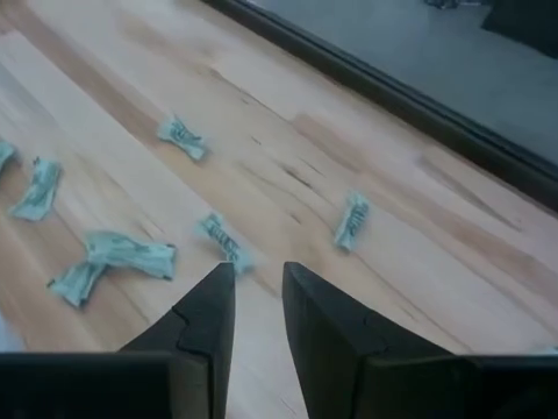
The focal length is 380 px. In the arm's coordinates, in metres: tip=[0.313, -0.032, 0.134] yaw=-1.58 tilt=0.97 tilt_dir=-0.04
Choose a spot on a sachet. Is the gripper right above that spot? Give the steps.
Sachet: at (224, 240)
Spot straight below the gripper: (227, 384)
Error right in the picture ≈ -0.004 m
Error up in the picture ≈ 0.094 m
Picture right, in the arm's axes = (cos(yaw), sin(yaw)) = (cos(-1.58), sin(-1.58)) = (-0.009, -1.000)
Picture up, in the arm's axes = (-sin(yaw), cos(yaw)) = (1.000, -0.009)
Move = error right × picture right + error up × picture up = -0.004 × (-0.009, -1.000) + 0.094 × (1.000, -0.009) = (0.094, 0.003) m
Target = tip + move = (0.313, -0.032) + (0.094, 0.003) = (0.407, -0.029) m
Distance to move = √(0.094² + 0.003²) = 0.094 m
Lined up (within 0.02 m)? 0.094 ≥ 0.02, so no
